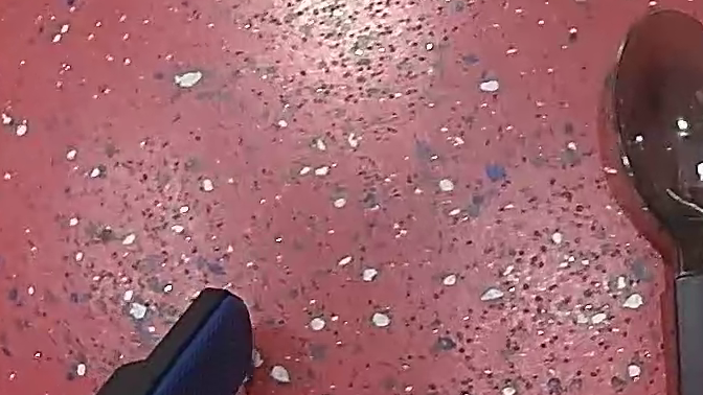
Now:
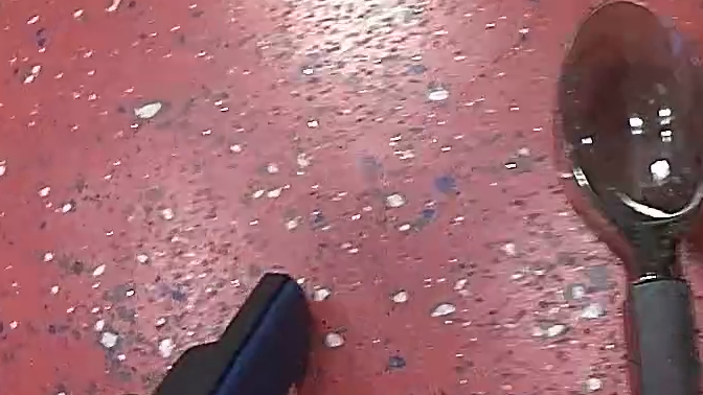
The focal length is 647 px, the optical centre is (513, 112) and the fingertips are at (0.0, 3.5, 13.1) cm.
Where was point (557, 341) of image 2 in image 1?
[600, 328]
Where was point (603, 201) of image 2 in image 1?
[649, 197]
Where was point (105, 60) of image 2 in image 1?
[141, 24]
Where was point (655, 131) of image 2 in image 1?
[701, 133]
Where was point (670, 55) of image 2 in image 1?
out of view
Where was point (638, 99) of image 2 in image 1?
[683, 103]
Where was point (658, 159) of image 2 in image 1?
out of view
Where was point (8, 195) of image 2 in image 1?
[30, 156]
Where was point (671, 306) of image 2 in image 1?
out of view
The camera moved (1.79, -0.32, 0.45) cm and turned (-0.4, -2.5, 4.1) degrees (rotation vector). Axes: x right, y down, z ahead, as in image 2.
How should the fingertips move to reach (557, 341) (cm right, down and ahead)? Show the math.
Same point in image 1: (600, 328)
Lens distortion: small
Without the rotation = (600, 328) rotated by (0.4, 2.5, -4.1) degrees = (644, 317)
Parallax in x = 644 - 557 = 87 px
Pixels from centre = 644 - 513 = 131 px
Depth = (focal length × move right - pixels from centre × move ahead) / parallax = (647 × 1.79 - 131 × 0.45) / 87 = (1158.13 - 58.95) / 87 = 1099.18 / 87 = 12.6 cm
Right of the camera ≈ 0.9 cm
Down from the camera ≈ 4.7 cm
Offset = (right, down, depth) - fingertips = (0.9, 4.7, 12.6) - (0.0, 3.5, 13.1) = (0.9, 1.2, -0.5) cm
Between the fingers? maybe
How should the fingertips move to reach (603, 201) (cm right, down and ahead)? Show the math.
Same point in image 1: (649, 197)
Lens distortion: small
Without the rotation = (649, 197) rotated by (0.4, 2.5, -4.1) degrees = (684, 182)
Parallax in x = 684 - 603 = 81 px
Pixels from centre = 684 - 513 = 171 px
Depth = (focal length × move right - pixels from centre × move ahead) / parallax = (647 × 1.79 - 171 × 0.45) / 81 = (1158.13 - 76.95) / 81 = 1081.18 / 81 = 13.3 cm
Right of the camera = (x - centre x) × depth / focal length = (603 - 513) × 13.3 / 647 = 1.9 cm
Down from the camera = (y - centre y) × depth / focal length = (201 - 112) × 13.3 / 647 = 1.8 cm
Offset = (right, down, depth) - fingertips = (1.9, 1.8, 13.3) - (0.0, 3.5, 13.1) = (1.9, -1.7, 0.2) cm
Between the fingers? maybe
